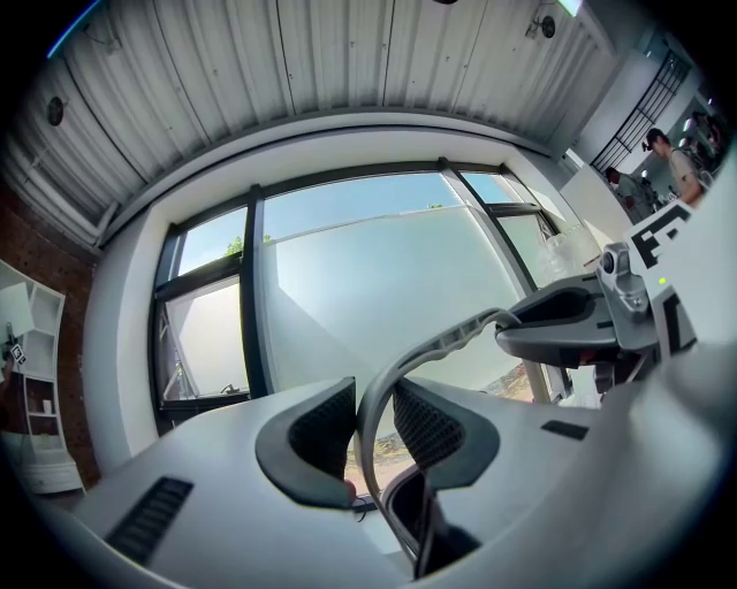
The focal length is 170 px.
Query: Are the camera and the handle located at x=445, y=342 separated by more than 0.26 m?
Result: No
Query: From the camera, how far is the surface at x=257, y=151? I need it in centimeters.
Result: 88.7 cm
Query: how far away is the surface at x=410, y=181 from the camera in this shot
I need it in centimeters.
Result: 132.2 cm
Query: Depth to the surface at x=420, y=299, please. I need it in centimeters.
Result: 95.4 cm
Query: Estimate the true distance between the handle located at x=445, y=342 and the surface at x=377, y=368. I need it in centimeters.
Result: 78.9 cm
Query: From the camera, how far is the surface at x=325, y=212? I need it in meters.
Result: 1.144 m
